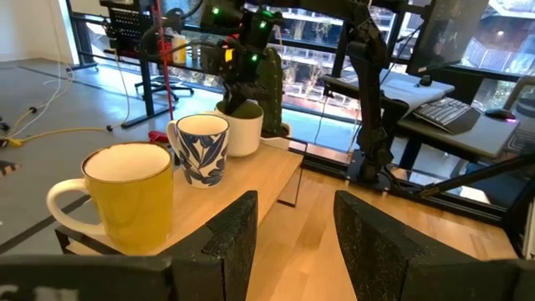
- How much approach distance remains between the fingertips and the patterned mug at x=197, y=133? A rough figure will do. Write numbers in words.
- thirty-five centimetres
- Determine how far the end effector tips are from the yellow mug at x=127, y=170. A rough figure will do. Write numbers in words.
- twenty-seven centimetres
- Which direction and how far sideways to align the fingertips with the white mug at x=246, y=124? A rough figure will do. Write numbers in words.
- left by six centimetres
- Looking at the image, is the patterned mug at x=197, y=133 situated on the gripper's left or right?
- left
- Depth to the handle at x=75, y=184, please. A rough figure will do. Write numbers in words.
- twenty-nine centimetres
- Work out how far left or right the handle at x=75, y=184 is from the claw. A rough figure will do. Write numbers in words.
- left by twenty-two centimetres
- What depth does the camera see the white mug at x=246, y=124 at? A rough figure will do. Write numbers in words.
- fifty-four centimetres
